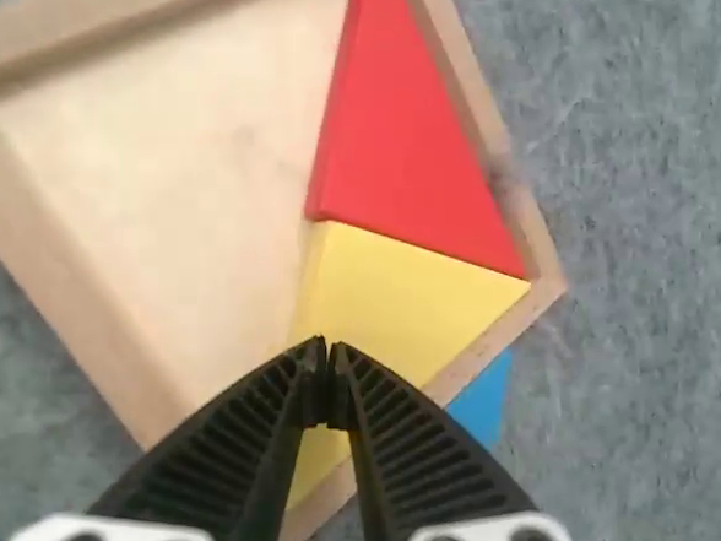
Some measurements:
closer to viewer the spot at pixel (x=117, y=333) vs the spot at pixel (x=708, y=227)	the spot at pixel (x=117, y=333)
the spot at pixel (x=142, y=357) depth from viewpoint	11 cm
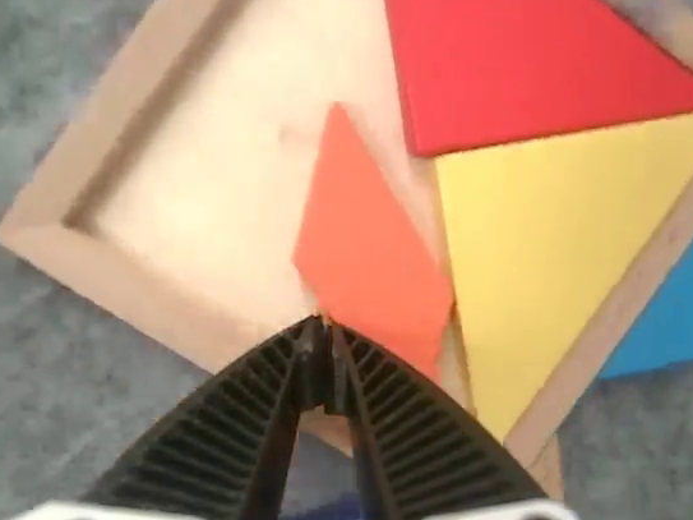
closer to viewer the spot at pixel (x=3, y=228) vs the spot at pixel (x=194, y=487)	the spot at pixel (x=194, y=487)
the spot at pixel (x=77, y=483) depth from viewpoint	13 cm
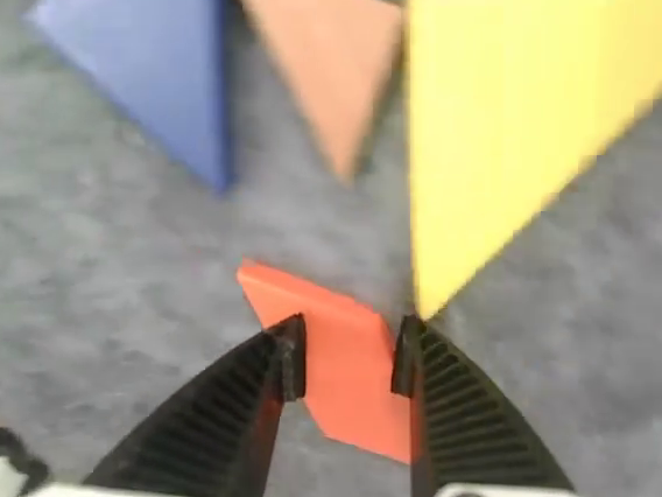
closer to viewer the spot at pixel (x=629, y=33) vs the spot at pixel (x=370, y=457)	the spot at pixel (x=629, y=33)
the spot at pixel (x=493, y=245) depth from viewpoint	11 cm
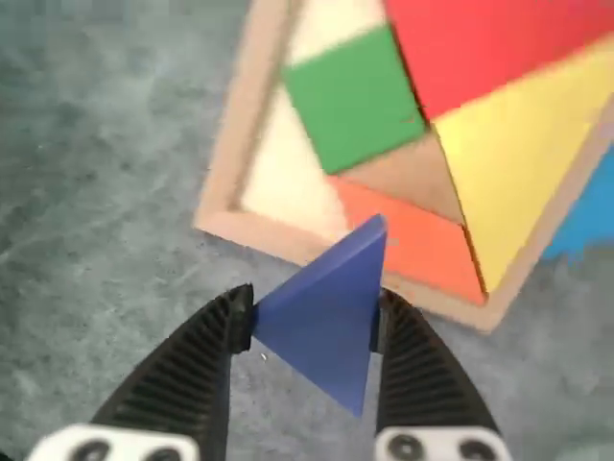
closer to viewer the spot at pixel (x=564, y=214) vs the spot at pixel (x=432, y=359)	the spot at pixel (x=432, y=359)
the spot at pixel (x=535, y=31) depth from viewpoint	13 cm
